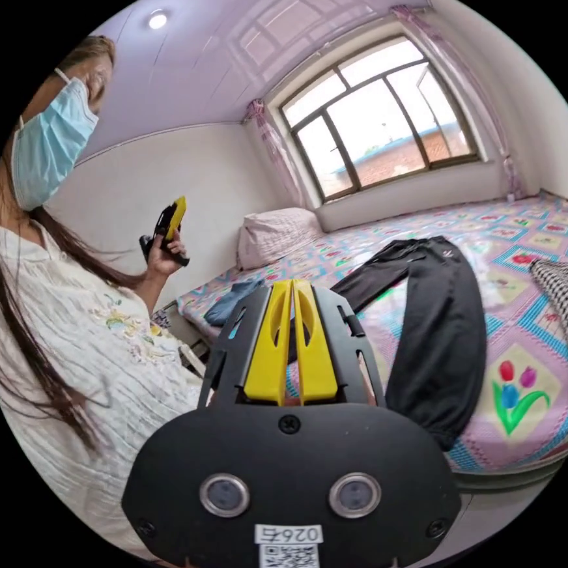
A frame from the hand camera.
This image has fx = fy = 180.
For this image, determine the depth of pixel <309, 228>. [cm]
219.0 cm
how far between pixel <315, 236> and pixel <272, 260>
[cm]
67.5 cm
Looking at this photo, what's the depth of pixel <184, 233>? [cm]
187.2 cm
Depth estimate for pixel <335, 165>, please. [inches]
79.6 in
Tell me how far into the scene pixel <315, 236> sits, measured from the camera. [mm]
2223 mm
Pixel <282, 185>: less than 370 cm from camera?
yes
